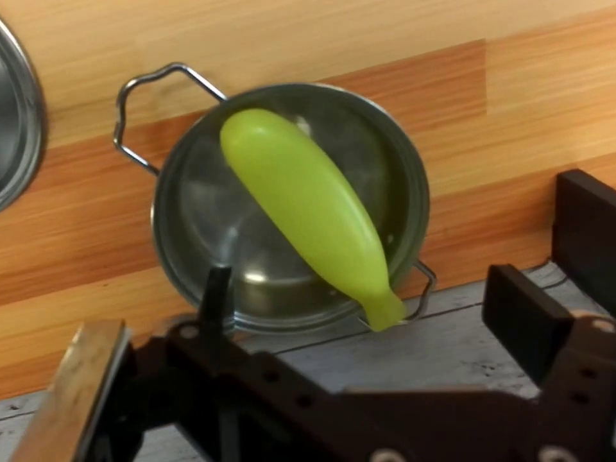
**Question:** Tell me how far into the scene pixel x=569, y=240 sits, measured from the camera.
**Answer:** Around 213 mm.

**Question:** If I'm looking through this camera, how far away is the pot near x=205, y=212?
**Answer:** Around 190 mm.

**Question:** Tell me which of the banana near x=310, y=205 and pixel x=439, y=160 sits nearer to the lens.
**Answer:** The banana near x=310, y=205.

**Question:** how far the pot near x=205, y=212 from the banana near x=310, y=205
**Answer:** Around 48 mm.

